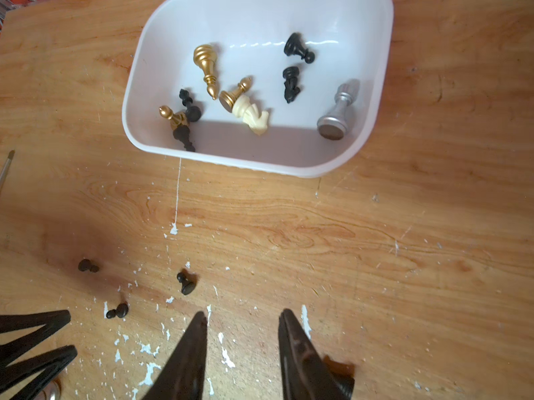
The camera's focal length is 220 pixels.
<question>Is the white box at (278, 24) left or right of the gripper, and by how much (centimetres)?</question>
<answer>Right by 3.4cm.</answer>
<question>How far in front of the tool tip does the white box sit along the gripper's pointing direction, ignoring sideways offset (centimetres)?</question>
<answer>22.8cm.</answer>
